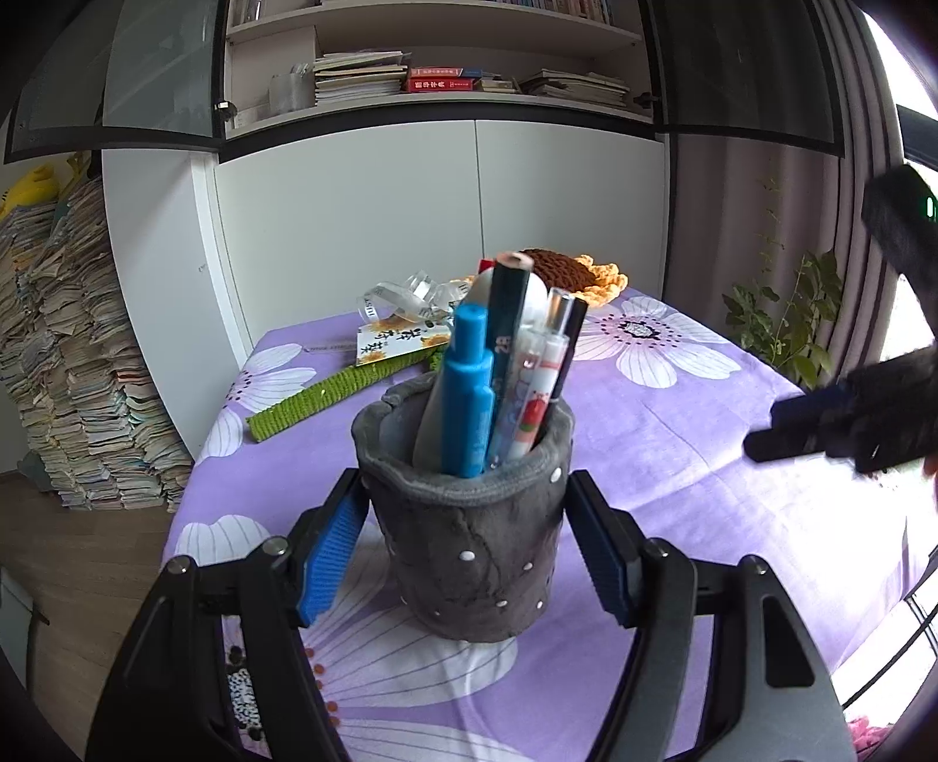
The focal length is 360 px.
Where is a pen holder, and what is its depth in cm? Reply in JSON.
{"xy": [470, 546], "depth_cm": 8.6}
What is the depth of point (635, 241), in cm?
80.2
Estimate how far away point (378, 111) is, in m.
0.522
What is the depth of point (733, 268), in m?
0.678
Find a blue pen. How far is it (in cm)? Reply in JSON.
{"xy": [467, 361], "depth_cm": 6.9}
